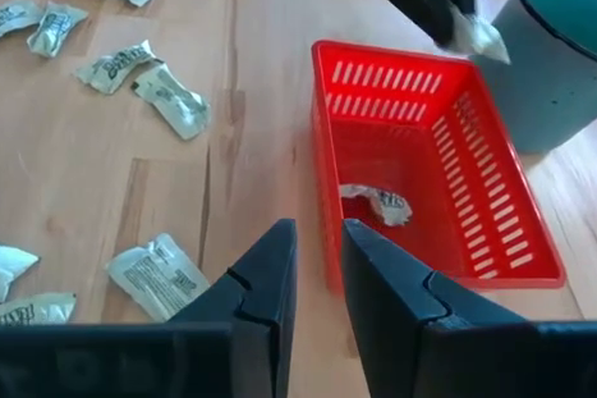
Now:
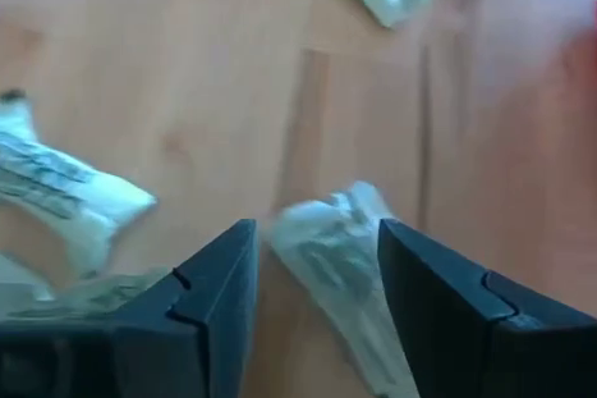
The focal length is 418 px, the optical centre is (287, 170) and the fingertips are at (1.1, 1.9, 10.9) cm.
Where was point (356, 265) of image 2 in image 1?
[156, 278]
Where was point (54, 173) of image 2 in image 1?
out of view
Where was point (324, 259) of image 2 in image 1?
[138, 277]
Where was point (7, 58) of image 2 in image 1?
out of view
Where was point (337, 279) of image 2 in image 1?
[146, 287]
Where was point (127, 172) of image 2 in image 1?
[19, 244]
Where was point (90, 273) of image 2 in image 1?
out of view
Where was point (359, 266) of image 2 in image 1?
[158, 279]
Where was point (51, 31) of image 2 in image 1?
out of view
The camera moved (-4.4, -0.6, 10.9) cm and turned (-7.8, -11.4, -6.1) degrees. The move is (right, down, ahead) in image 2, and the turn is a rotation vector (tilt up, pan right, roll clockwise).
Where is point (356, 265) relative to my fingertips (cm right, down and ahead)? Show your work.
In image 1: (156, 278)
Lens distortion: small
Corrected for the turn = (156, 278) rotated by (7.8, 11.4, 6.1) degrees = (238, 207)
Disparity in x = 238 - 356 = -118 px
Pixels from centre = 238 - 287 = -49 px
Depth = (focal length · move right - pixels from centre · move ahead) / disparity = (418 · (-4.4) - (-49) · 10.9) / (-118) = (-1839.2 - (-534.1)) / (-118) = -1305.1 / (-118) = 11.1 cm
Right of the camera = (x - centre x) · depth / focal length = (356 - 287) · 11.1 / 418 = 1.8 cm
Down from the camera = (y - centre y) · depth / focal length = (265 - 170) · 11.1 / 418 = 2.5 cm
Offset = (right, down, depth) - fingertips = (1.8, 2.5, 11.1) - (1.1, 1.9, 10.9) = (0.7, 0.6, 0.2) cm
Would closing now pinch that exact spot? yes
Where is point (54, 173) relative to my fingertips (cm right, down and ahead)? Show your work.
In image 1: out of view, so can't triangulate
Depth by eye ≈ 11.1 cm
Right of the camera = (x - centre x) · depth / focal length = (54 - 287) · 11.1 / 418 = -6.2 cm
Down from the camera = (y - centre y) · depth / focal length = (173 - 170) · 11.1 / 418 = 0.1 cm
Offset = (right, down, depth) - fingertips = (-6.2, 0.1, 11.1) - (1.1, 1.9, 10.9) = (-7.3, -1.8, 0.2) cm
Would closing now pinch that exact spot? no
